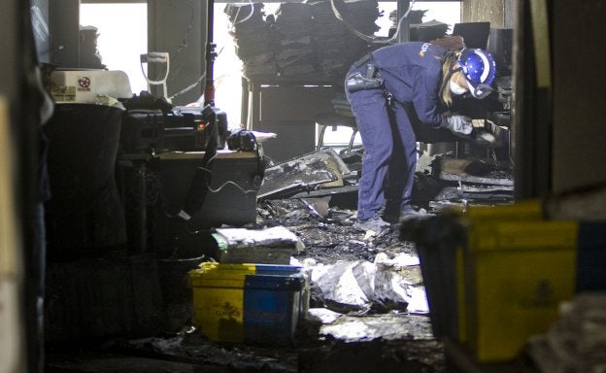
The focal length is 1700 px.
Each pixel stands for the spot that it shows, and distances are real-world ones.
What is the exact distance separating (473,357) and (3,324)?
4.57ft

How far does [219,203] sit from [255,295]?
1.88 m

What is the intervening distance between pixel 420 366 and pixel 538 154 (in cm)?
118

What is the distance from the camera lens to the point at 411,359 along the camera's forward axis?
7.21 m

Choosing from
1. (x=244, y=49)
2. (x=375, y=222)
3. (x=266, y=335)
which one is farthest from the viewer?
(x=244, y=49)

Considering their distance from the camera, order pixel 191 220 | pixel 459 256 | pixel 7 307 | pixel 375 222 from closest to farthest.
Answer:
pixel 7 307 → pixel 459 256 → pixel 191 220 → pixel 375 222

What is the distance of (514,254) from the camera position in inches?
185

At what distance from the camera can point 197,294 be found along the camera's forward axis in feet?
29.6

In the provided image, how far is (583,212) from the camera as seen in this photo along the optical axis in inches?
191

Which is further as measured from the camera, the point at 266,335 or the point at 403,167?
the point at 403,167

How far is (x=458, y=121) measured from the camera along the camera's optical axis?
15555 millimetres

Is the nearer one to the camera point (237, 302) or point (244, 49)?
point (237, 302)

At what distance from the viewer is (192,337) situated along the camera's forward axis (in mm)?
9102

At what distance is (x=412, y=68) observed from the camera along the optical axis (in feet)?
49.6

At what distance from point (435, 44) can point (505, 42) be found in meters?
0.82

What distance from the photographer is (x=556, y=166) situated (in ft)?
20.3

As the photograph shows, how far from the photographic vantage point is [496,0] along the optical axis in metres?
19.5

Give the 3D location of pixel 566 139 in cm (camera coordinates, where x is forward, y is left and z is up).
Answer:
(609, -94, 17)

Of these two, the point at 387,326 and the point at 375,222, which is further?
the point at 375,222

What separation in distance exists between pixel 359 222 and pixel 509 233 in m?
11.4

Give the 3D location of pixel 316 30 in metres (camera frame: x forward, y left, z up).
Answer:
(19.97, -0.15, 1.83)

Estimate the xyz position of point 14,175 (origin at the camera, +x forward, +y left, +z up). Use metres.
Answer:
(4.31, 0.73, 0.03)

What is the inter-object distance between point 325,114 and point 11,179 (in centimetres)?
1596
